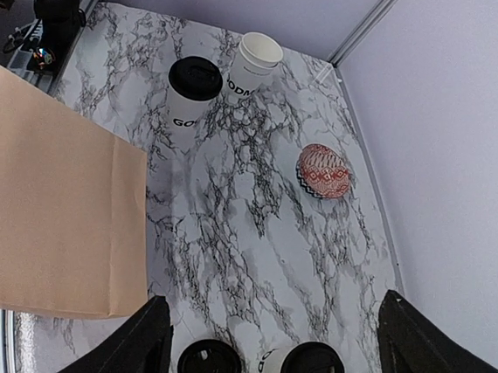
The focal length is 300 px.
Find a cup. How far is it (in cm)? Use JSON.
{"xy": [259, 54], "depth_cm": 57.5}
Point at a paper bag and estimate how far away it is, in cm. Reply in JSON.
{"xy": [72, 180], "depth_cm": 25.4}
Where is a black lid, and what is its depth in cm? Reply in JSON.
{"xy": [195, 76], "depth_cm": 44.4}
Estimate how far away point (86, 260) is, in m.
0.240
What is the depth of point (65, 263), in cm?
21.6
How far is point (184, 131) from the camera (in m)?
0.530
